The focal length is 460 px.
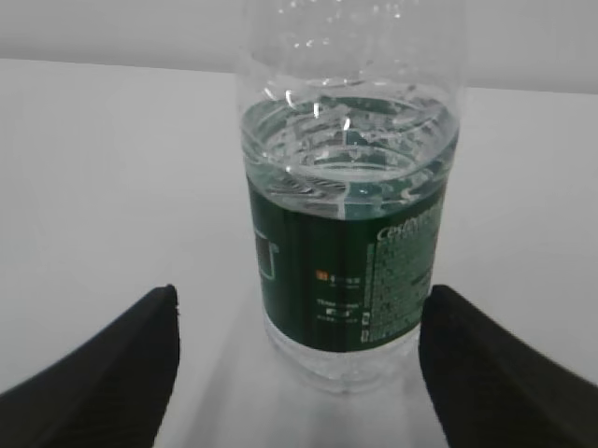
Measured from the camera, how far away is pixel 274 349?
0.584ft

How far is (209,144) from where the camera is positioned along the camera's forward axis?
0.308 metres

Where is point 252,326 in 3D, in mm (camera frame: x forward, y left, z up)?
(187, 20, -48)

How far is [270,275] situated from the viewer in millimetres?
139

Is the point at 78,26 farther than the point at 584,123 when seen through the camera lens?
Yes

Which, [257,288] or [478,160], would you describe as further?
[478,160]

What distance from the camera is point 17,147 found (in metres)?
0.311

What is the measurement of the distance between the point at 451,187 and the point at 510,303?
0.087 meters

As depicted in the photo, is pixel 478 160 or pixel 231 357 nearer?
pixel 231 357

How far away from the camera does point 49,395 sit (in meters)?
0.071

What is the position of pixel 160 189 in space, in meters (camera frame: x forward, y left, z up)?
(0.268, 0.082, 0.011)

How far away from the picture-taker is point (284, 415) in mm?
156

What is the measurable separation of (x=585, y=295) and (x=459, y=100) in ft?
0.651

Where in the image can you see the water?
(350, 140)

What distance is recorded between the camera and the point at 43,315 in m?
0.194

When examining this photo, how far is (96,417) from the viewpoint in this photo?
0.074 metres

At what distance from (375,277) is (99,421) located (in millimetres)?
75

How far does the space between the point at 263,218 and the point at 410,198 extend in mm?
40
